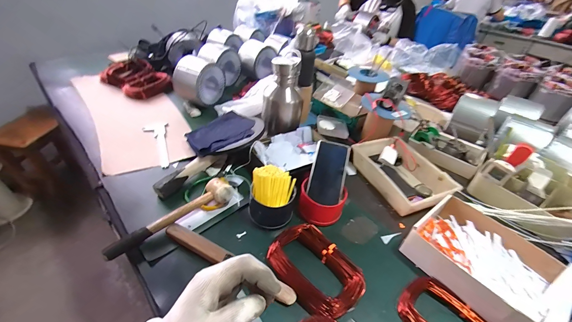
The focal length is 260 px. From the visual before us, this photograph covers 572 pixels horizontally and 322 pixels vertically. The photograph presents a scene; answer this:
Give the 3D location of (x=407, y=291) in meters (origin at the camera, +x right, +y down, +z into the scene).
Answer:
(0.228, 0.244, 0.486)

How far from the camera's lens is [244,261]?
26.2 cm

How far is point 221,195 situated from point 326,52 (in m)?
1.17

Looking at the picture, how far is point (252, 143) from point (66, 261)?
45.65 inches

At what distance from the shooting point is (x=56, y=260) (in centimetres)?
117.0

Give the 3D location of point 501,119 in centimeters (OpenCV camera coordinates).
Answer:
(68.8, -13.3, 82.6)

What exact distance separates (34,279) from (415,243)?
1.53 metres

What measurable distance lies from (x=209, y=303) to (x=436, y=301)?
1.458 ft

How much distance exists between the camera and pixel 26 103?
49.78 inches

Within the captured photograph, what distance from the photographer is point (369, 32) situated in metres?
1.77

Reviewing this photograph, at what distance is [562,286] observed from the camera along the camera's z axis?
462 millimetres

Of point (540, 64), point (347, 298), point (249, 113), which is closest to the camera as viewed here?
point (347, 298)

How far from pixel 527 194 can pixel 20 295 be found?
1.86m

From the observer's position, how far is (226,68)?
1.03 meters

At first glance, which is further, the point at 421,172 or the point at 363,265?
the point at 421,172

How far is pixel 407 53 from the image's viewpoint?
1456mm

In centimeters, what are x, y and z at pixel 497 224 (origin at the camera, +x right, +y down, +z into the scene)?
(44.9, 13.5, 54.9)

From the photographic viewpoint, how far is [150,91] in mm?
992

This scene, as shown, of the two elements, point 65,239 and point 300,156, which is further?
point 65,239

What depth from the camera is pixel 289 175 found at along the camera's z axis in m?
0.58

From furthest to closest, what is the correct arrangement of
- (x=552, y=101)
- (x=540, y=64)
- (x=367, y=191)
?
(x=540, y=64)
(x=552, y=101)
(x=367, y=191)

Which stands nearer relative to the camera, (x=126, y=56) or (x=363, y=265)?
(x=363, y=265)

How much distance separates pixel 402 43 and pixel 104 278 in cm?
193.8
